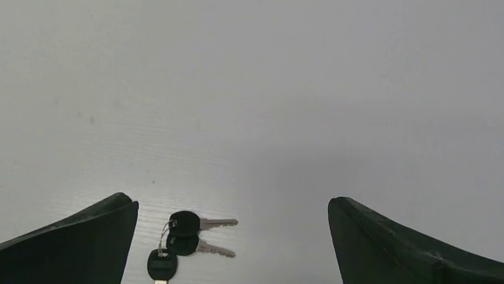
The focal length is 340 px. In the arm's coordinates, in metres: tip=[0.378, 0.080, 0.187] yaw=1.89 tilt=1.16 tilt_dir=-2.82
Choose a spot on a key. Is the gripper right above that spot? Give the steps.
Key: at (162, 267)
Where the gripper would land: (233, 232)
Error right in the picture ≈ -0.064 m
Error up in the picture ≈ -0.031 m
Picture right, in the arm's axes = (cos(yaw), sin(yaw)) = (cos(1.89), sin(1.89)) = (-0.314, 0.949)
Picture up, in the arm's axes = (-sin(yaw), cos(yaw)) = (-0.949, -0.314)
Move = error right × picture right + error up × picture up = -0.064 × (-0.314, 0.949) + (-0.031) × (-0.949, -0.314) = (0.050, -0.051) m
Goal = tip + move = (0.378, 0.080) + (0.050, -0.051) = (0.428, 0.029) m
Length of the move = √(0.050² + (-0.051)²) = 0.071 m
Lined up (within 0.02 m)? 0.071 ≥ 0.02, so no
